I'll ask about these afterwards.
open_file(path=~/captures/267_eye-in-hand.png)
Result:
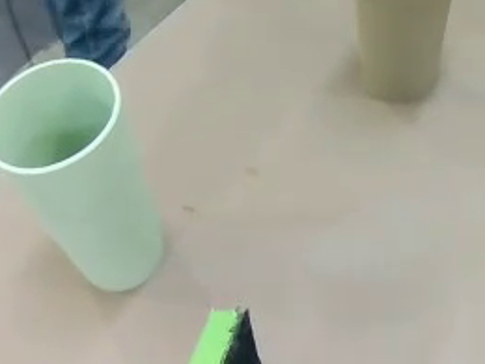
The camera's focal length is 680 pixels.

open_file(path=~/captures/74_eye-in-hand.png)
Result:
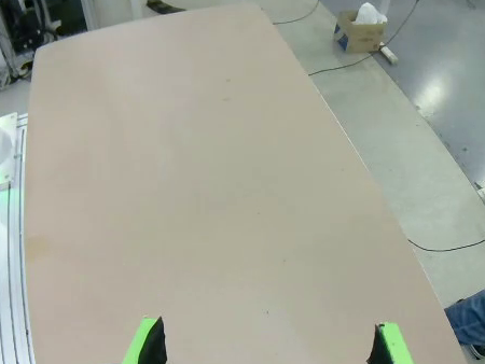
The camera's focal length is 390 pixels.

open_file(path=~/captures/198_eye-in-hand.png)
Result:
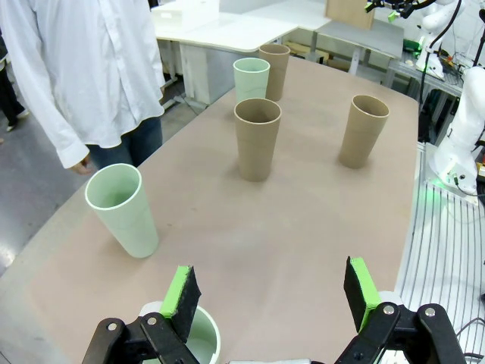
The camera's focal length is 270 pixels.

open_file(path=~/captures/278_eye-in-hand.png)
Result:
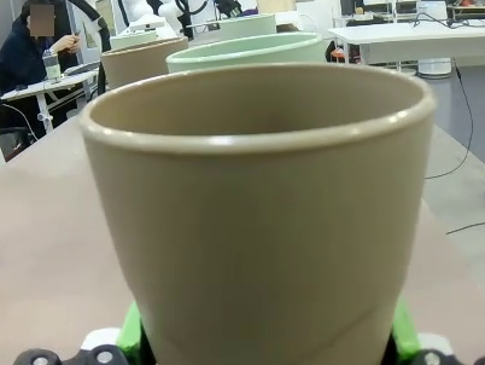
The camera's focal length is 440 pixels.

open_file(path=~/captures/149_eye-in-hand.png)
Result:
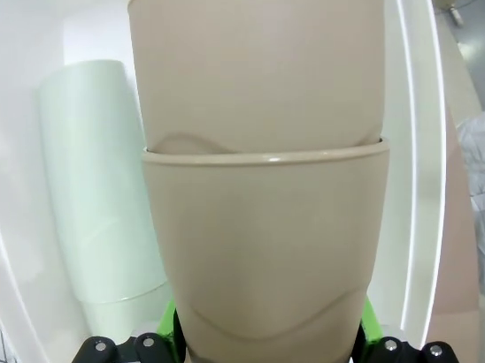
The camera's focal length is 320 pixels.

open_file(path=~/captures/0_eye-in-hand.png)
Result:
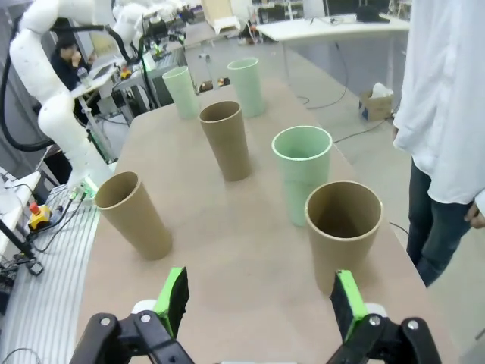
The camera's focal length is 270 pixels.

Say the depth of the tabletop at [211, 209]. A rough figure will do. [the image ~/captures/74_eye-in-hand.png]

Estimated at 61cm.

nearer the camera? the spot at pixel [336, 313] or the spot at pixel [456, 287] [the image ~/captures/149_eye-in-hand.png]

The spot at pixel [336, 313] sits closer.

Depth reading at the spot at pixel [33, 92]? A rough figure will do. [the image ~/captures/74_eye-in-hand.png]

Its depth is about 78cm.

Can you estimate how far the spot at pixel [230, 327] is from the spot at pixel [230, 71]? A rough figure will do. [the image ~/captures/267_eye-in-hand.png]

They're about 50cm apart.

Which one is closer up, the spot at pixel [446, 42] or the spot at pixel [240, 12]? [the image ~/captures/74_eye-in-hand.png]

The spot at pixel [240, 12] is closer to the camera.

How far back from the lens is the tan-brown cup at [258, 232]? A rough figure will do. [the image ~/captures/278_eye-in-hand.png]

The tan-brown cup at [258, 232] sits about 6cm away.

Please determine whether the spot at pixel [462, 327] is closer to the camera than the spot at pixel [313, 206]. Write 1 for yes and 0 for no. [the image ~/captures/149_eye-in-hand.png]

0

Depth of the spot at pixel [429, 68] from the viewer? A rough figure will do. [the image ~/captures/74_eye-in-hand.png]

The spot at pixel [429, 68] sits about 235cm away.

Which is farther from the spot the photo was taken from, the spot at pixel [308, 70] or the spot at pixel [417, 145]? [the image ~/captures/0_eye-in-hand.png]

the spot at pixel [308, 70]

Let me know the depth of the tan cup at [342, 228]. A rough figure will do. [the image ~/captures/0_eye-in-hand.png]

Estimated at 35cm.

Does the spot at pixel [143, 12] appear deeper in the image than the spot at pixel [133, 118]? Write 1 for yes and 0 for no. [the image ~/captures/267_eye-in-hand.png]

1

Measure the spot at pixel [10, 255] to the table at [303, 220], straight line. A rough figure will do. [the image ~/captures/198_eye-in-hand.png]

About 192cm, straight-line.

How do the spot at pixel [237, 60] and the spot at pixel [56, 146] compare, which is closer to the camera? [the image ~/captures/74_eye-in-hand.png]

It's the spot at pixel [56, 146].

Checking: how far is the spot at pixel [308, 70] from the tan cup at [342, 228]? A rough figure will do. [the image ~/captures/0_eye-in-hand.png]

Roughly 352cm in a straight line.

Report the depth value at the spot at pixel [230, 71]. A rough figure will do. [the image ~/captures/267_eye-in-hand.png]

That's 61cm.

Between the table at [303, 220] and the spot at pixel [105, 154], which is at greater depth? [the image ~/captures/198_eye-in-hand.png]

The spot at pixel [105, 154] is the more distant one.

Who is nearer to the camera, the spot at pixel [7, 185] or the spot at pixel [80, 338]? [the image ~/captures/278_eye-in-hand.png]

Looks like the spot at pixel [80, 338].

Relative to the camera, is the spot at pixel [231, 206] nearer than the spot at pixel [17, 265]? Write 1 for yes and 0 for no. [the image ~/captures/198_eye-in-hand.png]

1

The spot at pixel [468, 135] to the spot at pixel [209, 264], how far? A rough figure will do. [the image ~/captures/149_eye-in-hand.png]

~59cm

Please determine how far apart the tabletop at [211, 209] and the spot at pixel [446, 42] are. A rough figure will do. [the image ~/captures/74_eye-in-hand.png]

About 280cm, straight-line.

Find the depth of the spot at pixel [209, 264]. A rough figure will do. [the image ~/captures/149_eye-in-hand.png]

Maybe 7cm.

